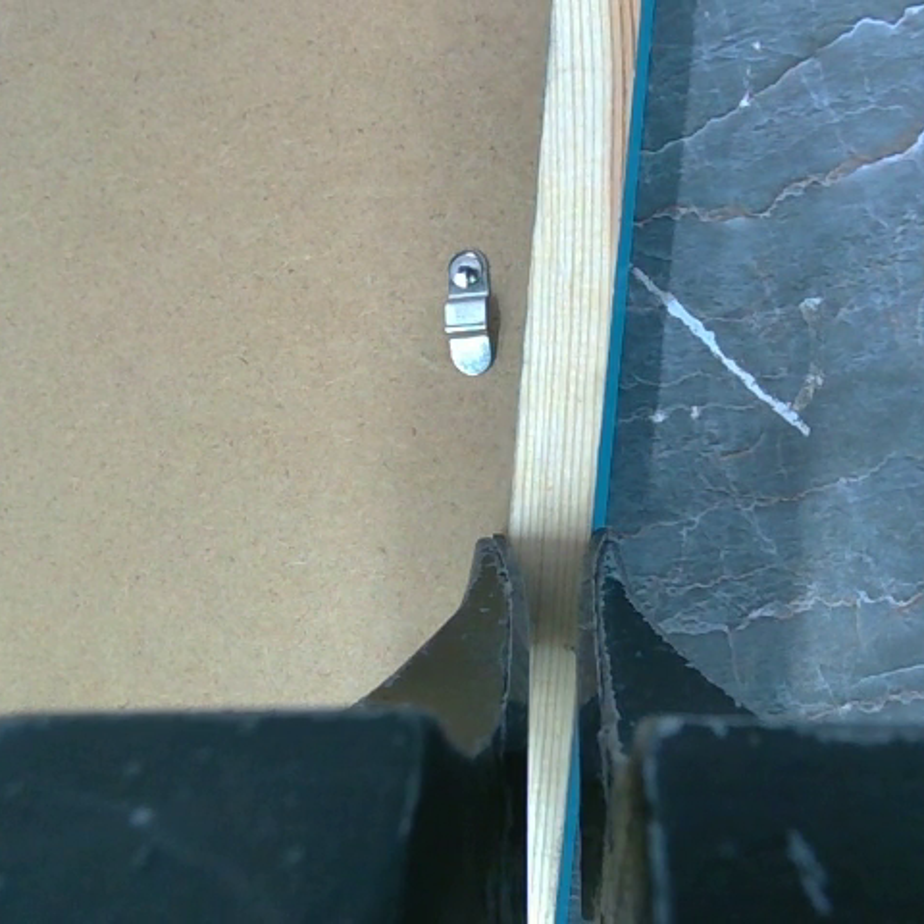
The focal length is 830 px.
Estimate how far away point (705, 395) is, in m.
0.16
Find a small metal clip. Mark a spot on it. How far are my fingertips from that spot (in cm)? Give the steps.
Where the fingertips would meet: at (558, 558), depth ≈ 15.0 cm
Small metal clip: at (472, 345), depth ≈ 15.6 cm
Ahead = object depth - fingertip depth = 15.6 - 15.0 = 0.6 cm
Right of the fingertips ≈ -1.6 cm
Down from the fingertips ≈ -3.9 cm
Straight-line distance = sqrt(ahead^2 + right^2 + down^2) = sqrt(0.6^2 + (-1.6)^2 + (-3.9)^2) = 4.3 cm
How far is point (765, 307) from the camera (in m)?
0.15
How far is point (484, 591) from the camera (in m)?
0.11
